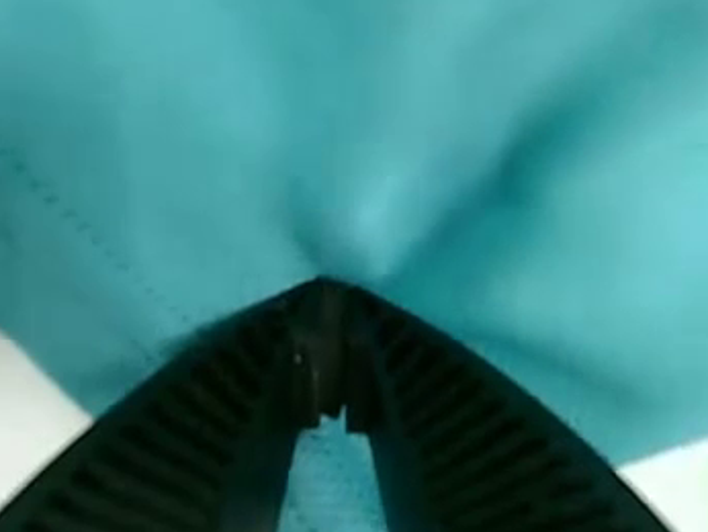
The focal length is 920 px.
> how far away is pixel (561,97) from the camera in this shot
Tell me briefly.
Along the camera's viewing axis, pixel (561,97) is 11.0 centimeters out.
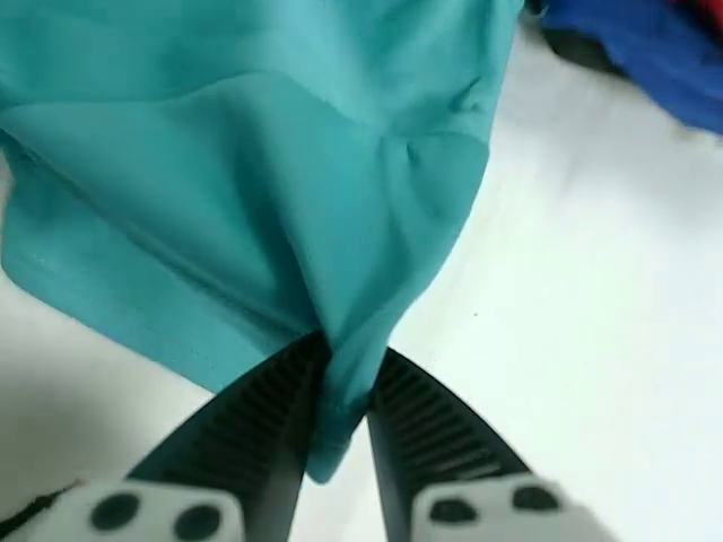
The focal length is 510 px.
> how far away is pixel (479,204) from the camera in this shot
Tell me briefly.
Along the camera's viewing axis, pixel (479,204) is 20.3 centimeters out.
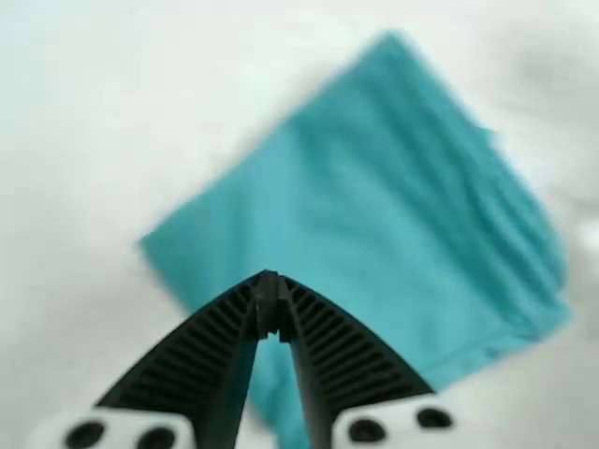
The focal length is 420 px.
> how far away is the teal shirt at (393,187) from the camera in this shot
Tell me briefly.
Along the camera's viewing axis, the teal shirt at (393,187) is 21.2 centimeters out.
